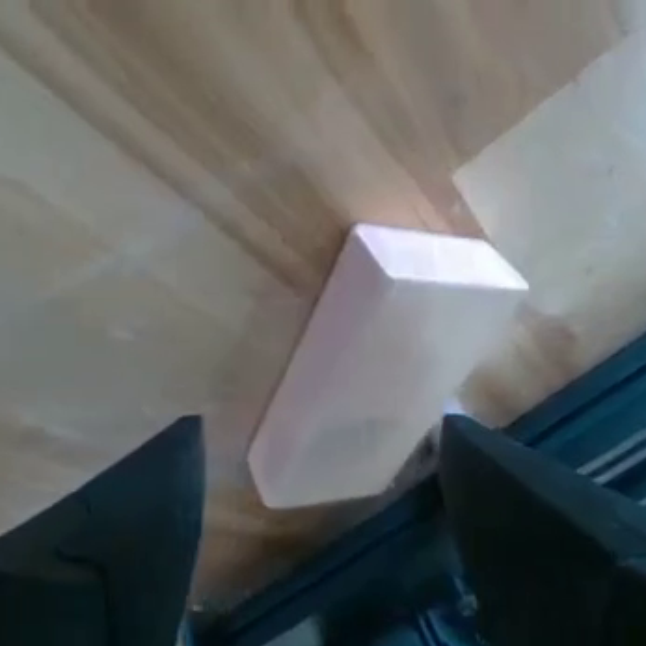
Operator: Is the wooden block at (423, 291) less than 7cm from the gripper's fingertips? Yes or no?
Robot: Yes.
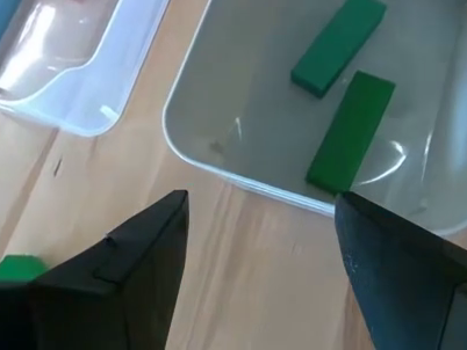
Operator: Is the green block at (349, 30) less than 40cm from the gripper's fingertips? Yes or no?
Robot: Yes.
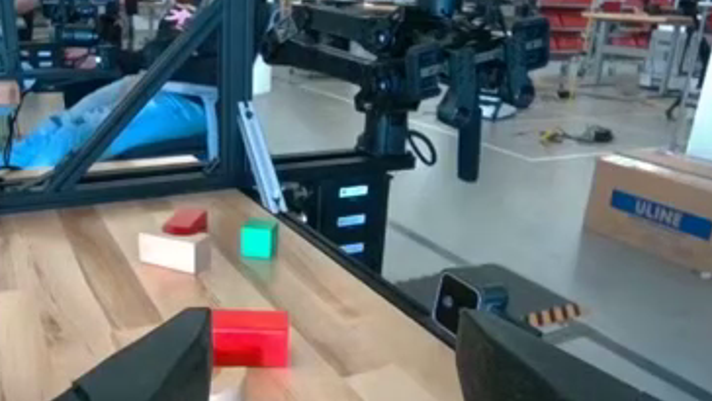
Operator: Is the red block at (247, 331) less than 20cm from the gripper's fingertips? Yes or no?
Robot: No.
